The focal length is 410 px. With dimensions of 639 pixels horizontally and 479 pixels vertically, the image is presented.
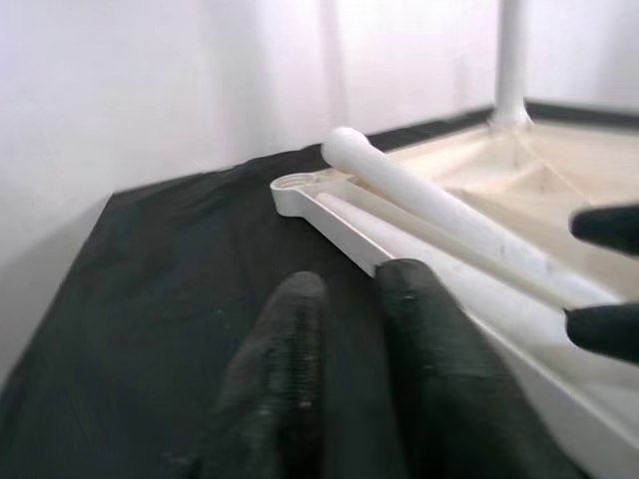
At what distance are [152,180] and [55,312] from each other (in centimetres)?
36.3

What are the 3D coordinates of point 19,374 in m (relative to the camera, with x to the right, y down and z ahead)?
(-0.213, 0.095, 0.279)

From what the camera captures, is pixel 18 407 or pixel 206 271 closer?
pixel 18 407

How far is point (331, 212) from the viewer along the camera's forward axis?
1.160 feet

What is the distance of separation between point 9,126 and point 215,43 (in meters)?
0.321

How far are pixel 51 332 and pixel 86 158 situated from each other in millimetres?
399

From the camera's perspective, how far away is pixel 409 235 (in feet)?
0.946

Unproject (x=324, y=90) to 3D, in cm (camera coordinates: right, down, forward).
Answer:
(-0.2, -25.3, 69.2)

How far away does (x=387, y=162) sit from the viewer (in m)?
0.351

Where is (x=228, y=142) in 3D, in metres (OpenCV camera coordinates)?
(-0.165, -0.162, 0.682)

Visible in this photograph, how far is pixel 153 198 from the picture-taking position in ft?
1.939

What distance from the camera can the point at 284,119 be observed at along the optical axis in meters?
0.692

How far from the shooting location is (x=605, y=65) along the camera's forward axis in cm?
85.6

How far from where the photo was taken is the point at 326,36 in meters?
0.656

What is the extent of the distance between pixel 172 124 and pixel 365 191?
41.7cm

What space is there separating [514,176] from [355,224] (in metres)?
0.185

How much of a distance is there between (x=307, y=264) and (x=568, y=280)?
19.5cm

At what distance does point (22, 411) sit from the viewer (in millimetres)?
248

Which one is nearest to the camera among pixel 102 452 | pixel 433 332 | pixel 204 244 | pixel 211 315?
pixel 433 332

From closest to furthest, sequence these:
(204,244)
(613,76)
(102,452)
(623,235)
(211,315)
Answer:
(623,235) → (102,452) → (211,315) → (204,244) → (613,76)

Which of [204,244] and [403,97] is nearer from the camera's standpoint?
[204,244]

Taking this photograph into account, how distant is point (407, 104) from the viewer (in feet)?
2.459
